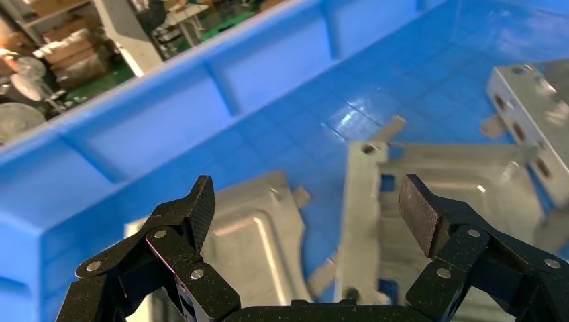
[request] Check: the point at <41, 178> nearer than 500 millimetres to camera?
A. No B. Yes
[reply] B.
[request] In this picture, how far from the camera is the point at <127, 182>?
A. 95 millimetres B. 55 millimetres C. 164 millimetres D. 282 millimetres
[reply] D.
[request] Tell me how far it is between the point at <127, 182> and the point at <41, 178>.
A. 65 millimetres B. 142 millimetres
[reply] A.
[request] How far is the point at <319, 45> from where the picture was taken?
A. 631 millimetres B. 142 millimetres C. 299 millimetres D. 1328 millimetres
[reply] C.
